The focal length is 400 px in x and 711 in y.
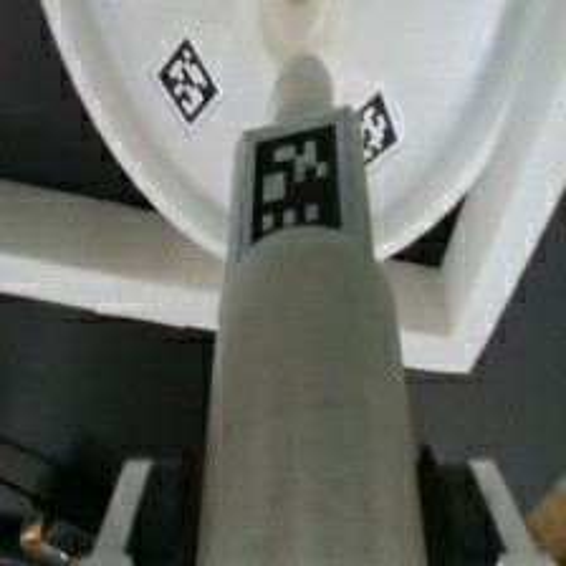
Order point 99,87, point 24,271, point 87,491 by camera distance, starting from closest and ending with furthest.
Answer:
point 99,87
point 24,271
point 87,491

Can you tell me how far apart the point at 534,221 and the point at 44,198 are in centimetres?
23.1

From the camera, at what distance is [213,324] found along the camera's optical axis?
0.693 ft

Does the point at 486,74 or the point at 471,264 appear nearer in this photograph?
the point at 486,74

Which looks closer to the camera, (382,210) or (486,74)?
(486,74)

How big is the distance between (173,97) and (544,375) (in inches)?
9.93

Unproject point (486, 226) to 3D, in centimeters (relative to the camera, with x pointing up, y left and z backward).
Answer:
(1.4, -9.2, -18.5)

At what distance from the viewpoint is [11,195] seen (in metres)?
0.200

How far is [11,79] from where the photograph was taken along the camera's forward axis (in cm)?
17.8

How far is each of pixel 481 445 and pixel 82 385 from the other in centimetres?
29.6

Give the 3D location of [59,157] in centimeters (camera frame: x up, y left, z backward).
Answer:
(3.3, 11.1, -19.6)

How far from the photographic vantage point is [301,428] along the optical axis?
68mm

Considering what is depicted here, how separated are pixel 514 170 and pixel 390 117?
0.172 ft

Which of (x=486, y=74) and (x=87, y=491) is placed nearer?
(x=486, y=74)

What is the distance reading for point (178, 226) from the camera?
19.3 centimetres

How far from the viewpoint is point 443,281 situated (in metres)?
0.218

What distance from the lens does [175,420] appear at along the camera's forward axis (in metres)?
0.302

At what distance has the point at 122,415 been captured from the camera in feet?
0.983

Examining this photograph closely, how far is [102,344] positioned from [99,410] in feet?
0.165

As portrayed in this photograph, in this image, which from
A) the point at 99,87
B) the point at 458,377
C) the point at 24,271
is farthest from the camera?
the point at 458,377

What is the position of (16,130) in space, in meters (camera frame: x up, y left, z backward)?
(0.040, 0.128, -0.190)

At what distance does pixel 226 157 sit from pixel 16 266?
10.5 cm

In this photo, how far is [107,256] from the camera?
199 millimetres
